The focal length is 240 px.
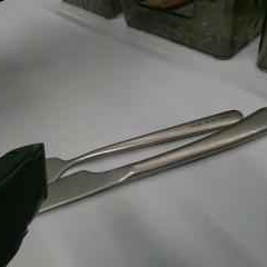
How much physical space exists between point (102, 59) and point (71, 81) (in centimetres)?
4.3

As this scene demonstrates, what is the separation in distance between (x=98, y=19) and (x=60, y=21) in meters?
0.07

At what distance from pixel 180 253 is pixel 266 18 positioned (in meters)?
0.17

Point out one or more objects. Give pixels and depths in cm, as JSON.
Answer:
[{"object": "fork", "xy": [122, 147], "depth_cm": 17.4}]

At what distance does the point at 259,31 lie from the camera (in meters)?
0.23

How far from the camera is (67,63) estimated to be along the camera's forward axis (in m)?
0.27

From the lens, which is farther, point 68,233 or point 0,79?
point 0,79

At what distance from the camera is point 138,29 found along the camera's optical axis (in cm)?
28.6

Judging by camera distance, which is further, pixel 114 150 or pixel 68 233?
pixel 114 150

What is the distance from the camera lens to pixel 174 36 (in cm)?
24.6

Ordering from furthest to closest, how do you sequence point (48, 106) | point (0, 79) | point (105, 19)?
point (105, 19) → point (0, 79) → point (48, 106)

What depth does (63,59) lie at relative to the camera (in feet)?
0.92

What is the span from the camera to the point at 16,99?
0.818 ft

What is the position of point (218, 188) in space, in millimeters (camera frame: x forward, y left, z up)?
(140, -49, -32)

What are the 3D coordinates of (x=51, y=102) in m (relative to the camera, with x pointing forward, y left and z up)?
(0.231, 0.078, 0.029)

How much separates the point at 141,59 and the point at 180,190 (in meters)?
0.15

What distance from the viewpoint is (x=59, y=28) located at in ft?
1.12

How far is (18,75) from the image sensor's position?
282 millimetres
